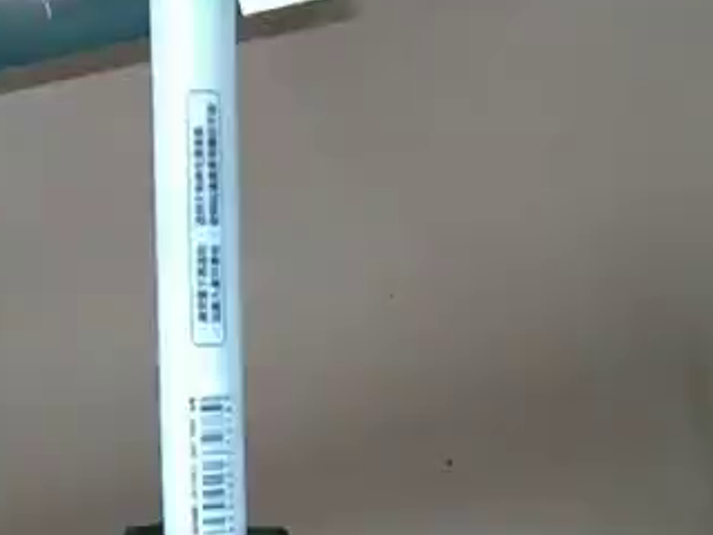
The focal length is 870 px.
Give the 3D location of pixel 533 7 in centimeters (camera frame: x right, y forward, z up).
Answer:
(8.9, 45.1, 13.2)

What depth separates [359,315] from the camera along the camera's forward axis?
18.64 inches

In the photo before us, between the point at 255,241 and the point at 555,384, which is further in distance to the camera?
the point at 555,384

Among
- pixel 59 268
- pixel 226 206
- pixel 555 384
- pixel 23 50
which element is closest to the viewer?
pixel 226 206

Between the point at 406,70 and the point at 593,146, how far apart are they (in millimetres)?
106

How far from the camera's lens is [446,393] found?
487 mm

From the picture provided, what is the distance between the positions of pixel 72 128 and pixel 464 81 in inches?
8.11

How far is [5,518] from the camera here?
0.477 meters

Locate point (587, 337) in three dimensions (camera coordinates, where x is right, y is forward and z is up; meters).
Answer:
(0.124, 0.488, -0.038)

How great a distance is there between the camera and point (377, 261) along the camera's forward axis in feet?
1.537

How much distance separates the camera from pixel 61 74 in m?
0.435

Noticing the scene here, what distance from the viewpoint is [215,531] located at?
5.74 inches

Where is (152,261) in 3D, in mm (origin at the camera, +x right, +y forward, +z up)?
(-110, 457, 3)

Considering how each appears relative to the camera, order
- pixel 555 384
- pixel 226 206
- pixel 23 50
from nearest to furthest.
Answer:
1. pixel 226 206
2. pixel 23 50
3. pixel 555 384

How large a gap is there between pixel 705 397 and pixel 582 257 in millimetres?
108

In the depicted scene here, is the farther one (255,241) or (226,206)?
(255,241)

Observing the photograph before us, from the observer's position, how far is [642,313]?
0.488 metres

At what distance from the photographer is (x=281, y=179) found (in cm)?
45.5

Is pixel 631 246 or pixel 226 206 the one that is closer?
pixel 226 206

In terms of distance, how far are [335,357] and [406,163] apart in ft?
0.367

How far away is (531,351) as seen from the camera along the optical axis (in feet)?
1.595

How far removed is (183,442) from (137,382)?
0.336 metres

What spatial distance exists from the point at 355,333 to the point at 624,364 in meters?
0.150
